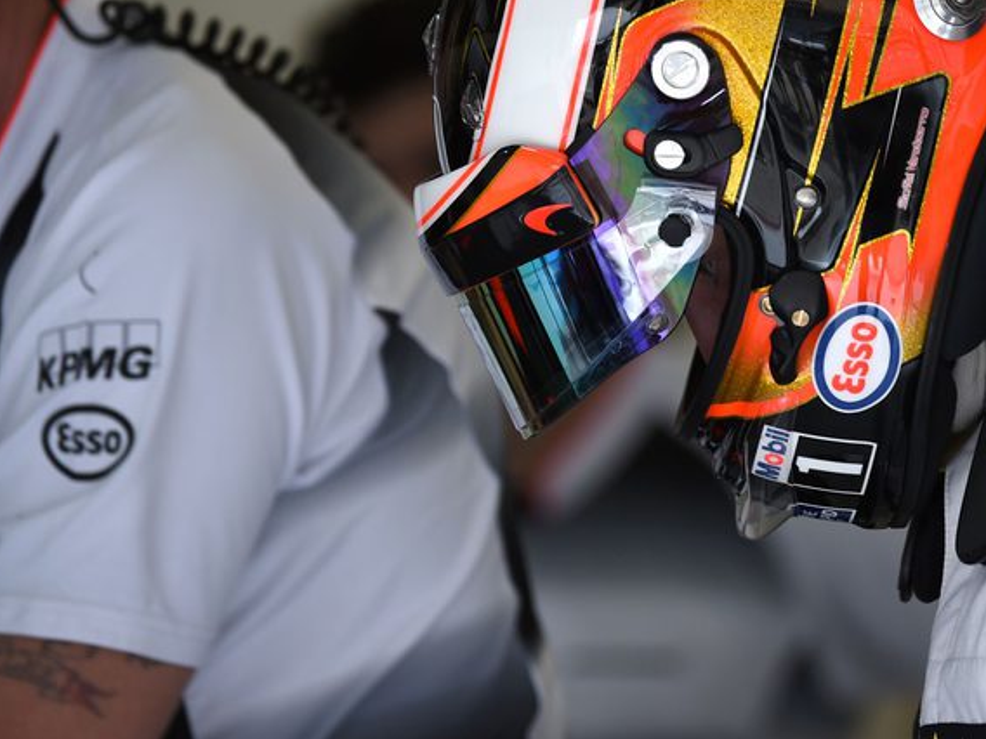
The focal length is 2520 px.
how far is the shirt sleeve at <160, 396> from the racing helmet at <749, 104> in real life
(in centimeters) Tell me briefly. Best guess: 32.1 centimetres.
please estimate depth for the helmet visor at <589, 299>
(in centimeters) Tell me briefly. Close to 90.5 centimetres.
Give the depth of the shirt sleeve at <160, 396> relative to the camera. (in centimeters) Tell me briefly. 105.7 centimetres.
